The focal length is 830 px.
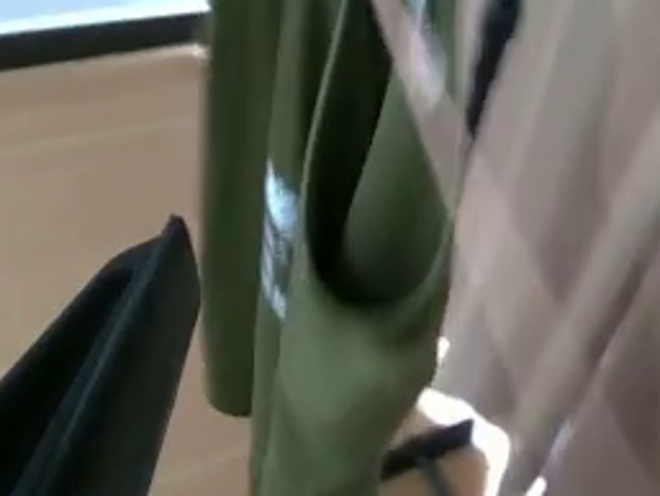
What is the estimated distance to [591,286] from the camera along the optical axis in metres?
1.011

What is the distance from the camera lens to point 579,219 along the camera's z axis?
105.2 centimetres

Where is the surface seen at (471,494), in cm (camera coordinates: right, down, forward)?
(22.9, 39.7, 129.6)

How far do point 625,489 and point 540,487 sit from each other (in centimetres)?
18.3

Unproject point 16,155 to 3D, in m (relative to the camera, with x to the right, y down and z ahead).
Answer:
(-0.624, -0.182, 1.797)

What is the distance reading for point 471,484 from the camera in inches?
51.55

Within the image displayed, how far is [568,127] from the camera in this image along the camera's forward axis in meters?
0.982

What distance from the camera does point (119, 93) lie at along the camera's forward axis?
6.399 ft

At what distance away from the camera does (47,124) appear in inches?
73.31

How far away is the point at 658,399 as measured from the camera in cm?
94.8

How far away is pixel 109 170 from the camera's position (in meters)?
1.777

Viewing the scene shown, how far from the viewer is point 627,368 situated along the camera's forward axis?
94.0 centimetres

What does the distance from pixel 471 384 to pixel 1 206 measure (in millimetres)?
969

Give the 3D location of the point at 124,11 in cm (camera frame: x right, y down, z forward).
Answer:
(-46.1, -53.9, 202.9)
